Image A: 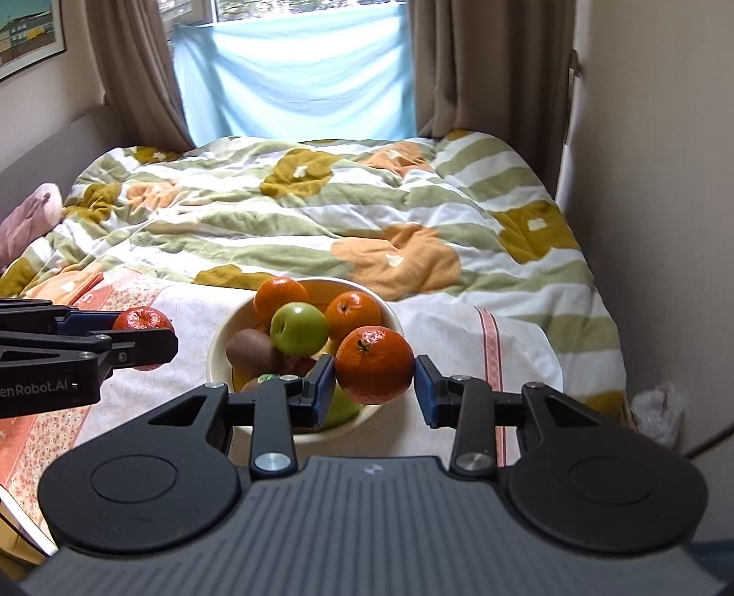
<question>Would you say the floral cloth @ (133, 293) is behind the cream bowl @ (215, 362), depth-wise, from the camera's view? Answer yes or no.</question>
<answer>yes</answer>
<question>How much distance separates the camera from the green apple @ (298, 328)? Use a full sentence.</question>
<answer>In this image, the depth of the green apple @ (298, 328) is roughly 30.3 cm.</answer>
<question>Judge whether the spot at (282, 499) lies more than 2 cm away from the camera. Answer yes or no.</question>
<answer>yes</answer>
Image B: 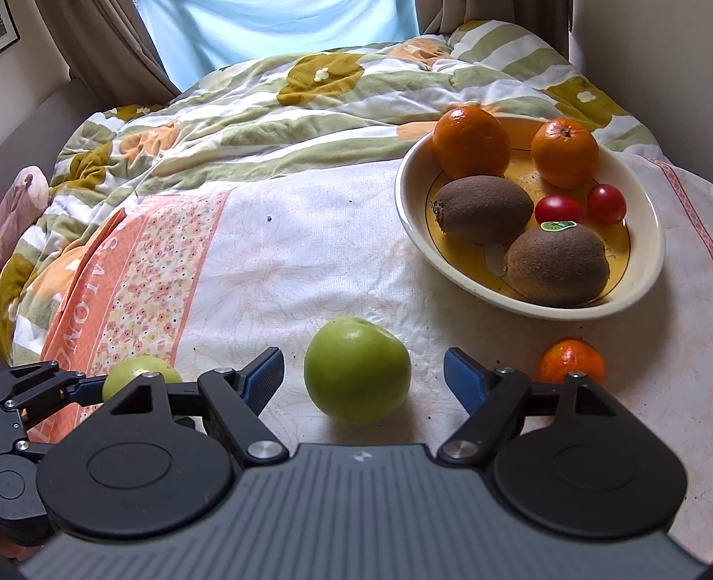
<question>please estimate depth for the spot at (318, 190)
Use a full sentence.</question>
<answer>The spot at (318, 190) appears at a camera distance of 28.5 cm.</answer>
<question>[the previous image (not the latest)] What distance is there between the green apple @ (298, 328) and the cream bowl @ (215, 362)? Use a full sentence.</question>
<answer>The distance of the green apple @ (298, 328) from the cream bowl @ (215, 362) is about 10.3 cm.</answer>
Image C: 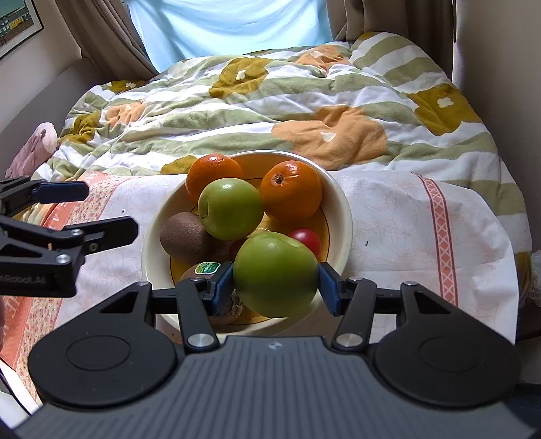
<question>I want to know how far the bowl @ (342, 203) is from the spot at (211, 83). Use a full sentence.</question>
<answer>The estimated distance from the spot at (211, 83) to the bowl @ (342, 203) is 90.0 cm.</answer>
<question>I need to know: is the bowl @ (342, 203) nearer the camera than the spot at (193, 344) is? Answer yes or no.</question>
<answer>no</answer>
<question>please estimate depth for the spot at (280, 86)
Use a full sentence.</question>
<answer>Seen from the camera, the spot at (280, 86) lies at a depth of 70.3 cm.</answer>
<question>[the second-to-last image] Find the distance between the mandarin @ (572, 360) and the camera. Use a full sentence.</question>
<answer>Measured from the camera, the mandarin @ (572, 360) is 13.4 cm away.</answer>
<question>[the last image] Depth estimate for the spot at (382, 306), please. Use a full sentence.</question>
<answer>By my estimate, the spot at (382, 306) is 8.6 cm from the camera.</answer>
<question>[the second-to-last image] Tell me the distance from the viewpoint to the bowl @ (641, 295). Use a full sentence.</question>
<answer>The range from the camera to the bowl @ (641, 295) is 13.6 cm.</answer>
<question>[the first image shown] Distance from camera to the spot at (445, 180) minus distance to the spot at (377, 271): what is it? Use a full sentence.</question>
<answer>The spot at (445, 180) is more remote from the camera than the spot at (377, 271) by 30.6 cm.</answer>
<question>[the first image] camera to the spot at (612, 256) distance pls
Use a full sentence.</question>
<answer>In camera coordinates, the spot at (612, 256) has a depth of 83.9 cm.</answer>
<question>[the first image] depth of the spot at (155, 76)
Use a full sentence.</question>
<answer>In camera coordinates, the spot at (155, 76) has a depth of 114.2 cm.</answer>
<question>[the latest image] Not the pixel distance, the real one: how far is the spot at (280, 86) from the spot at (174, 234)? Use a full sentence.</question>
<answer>Between the spot at (280, 86) and the spot at (174, 234), the distance is 63.0 cm.</answer>
